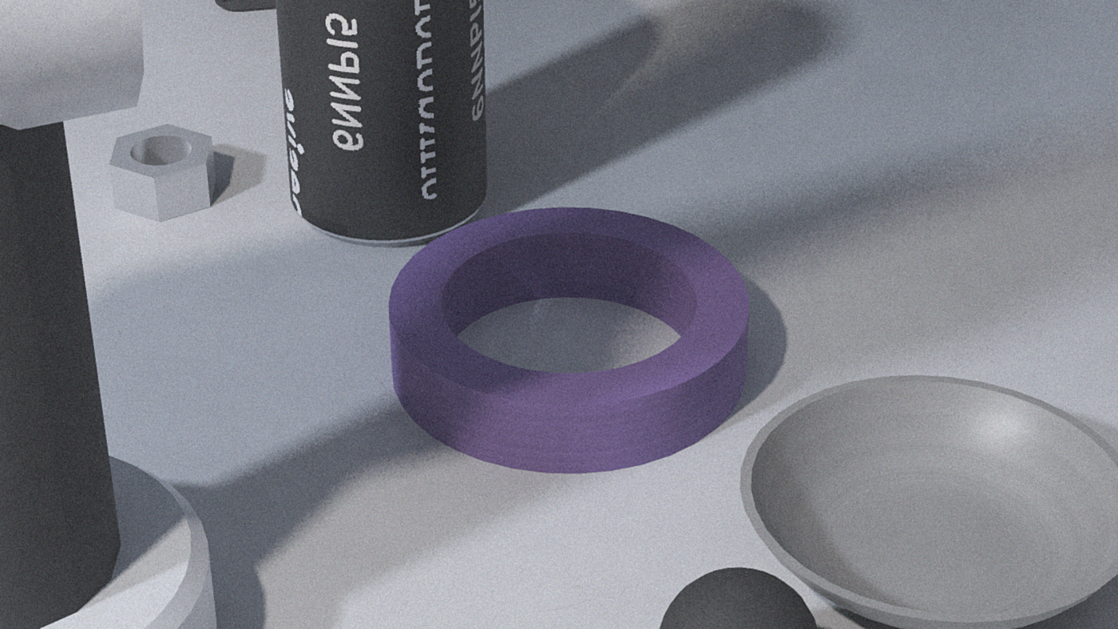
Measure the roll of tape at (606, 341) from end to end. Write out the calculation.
Actual size ≈ 10.3 cm
Opposite edges: (390, 335), (746, 345)
Apparent size = sqrt((746 - 390)^2 + (345 - 335)^2) = 356 px
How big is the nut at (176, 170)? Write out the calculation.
Actual size ≈ 3.4 cm
Opposite edges: (111, 177), (214, 167)
Apparent size = sqrt((214 - 111)^2 + (177 - 167)^2) = 103 px
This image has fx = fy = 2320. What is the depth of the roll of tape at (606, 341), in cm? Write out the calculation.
Distance = focal length * actual size / apparent size = 2320 * 10.3 / 356 = 67.1 cm
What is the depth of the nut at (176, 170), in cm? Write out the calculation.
Distance = focal length * actual size / apparent size = 2320 * 3.4 / 103 = 76.6 cm
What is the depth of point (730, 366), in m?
0.668
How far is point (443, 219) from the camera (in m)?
0.754
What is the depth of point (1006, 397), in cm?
64.8
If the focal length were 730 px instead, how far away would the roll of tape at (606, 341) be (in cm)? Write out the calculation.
Distance = focal length * actual size / apparent size = 730 * 10.3 / 356 = 21.1 cm
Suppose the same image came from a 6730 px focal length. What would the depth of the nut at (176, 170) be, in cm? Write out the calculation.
Distance = focal length * actual size / apparent size = 6730 * 3.4 / 103 = 222.2 cm
